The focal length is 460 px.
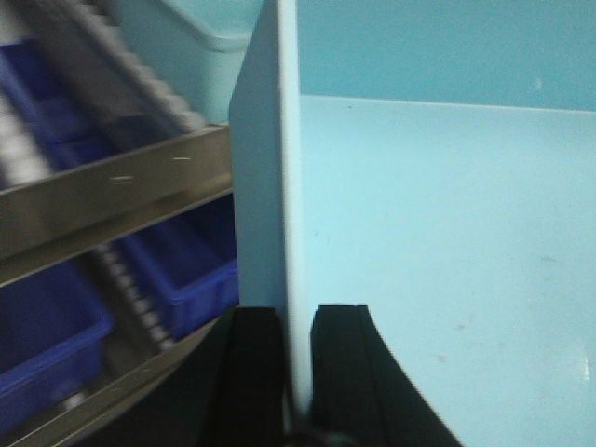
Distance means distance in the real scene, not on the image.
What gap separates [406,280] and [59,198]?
1.026 ft

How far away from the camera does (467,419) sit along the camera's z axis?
0.600ft

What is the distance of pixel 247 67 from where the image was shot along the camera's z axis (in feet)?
0.61

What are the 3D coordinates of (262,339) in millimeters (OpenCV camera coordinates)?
(-5, 29, 97)

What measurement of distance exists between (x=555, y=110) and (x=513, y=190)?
0.220 ft

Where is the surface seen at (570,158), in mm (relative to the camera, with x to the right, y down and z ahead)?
(158, -25, 257)

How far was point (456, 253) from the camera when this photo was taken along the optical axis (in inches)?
8.77

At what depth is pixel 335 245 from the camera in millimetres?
205

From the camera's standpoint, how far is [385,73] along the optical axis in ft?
0.77

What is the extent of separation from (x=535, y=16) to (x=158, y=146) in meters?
0.33

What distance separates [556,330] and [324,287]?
0.392 ft

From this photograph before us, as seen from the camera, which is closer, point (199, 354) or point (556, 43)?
point (199, 354)

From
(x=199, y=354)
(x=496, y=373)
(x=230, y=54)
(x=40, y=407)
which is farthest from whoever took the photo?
(x=40, y=407)

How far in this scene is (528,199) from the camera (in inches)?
9.61

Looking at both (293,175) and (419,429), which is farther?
(293,175)

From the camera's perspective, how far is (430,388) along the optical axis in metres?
0.18

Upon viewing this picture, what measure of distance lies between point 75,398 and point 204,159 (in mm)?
543

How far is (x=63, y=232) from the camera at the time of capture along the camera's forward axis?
419 millimetres

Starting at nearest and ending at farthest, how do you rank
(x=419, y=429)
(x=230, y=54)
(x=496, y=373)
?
(x=419, y=429), (x=496, y=373), (x=230, y=54)

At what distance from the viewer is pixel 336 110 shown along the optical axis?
0.787ft

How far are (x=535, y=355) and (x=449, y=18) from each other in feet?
0.53

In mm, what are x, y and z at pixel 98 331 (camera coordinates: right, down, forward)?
(-288, 196, 710)

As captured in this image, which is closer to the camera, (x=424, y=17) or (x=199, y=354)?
(x=199, y=354)
